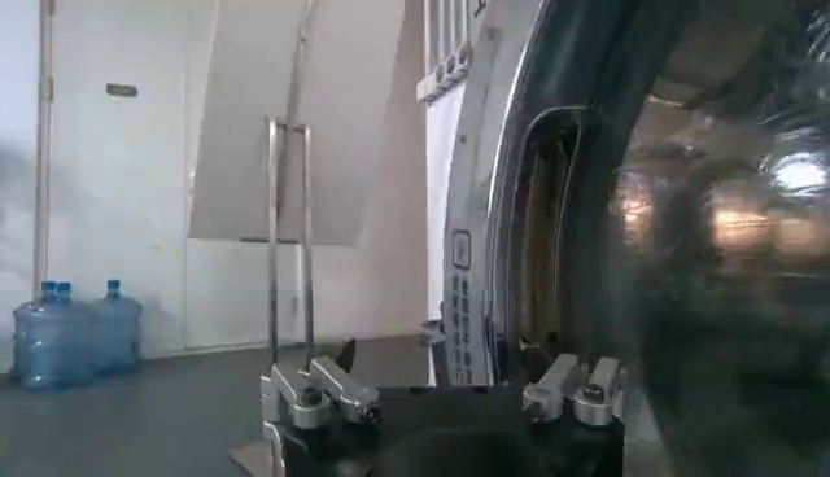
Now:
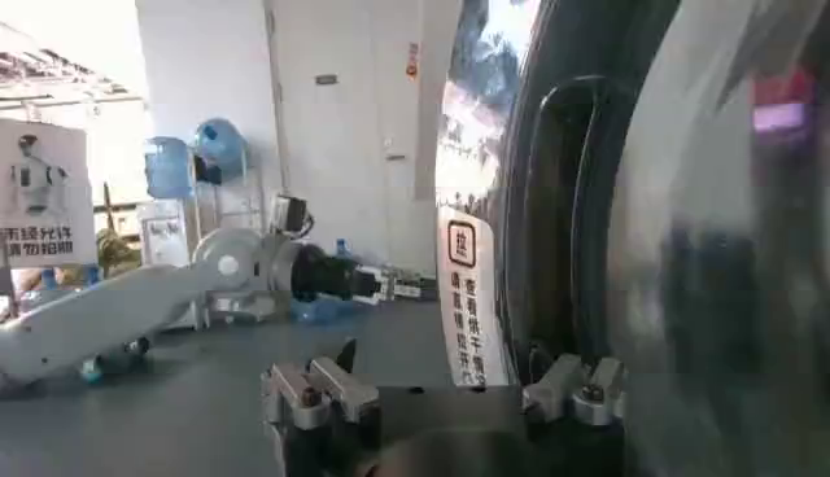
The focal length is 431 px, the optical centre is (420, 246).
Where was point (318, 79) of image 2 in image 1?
[109, 87]
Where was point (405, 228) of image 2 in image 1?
[206, 271]
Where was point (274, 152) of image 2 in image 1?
[28, 163]
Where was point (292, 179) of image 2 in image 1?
[52, 198]
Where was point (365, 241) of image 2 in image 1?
[153, 284]
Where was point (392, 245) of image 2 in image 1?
[187, 290]
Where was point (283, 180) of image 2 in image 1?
[38, 199]
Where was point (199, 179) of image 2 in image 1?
out of view
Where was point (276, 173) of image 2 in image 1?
[29, 189]
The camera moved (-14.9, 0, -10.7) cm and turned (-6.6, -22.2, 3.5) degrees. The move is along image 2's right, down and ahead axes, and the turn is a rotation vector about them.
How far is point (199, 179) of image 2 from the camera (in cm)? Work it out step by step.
Same point in image 1: out of view, so can't triangulate
Depth ≈ 308.5 cm
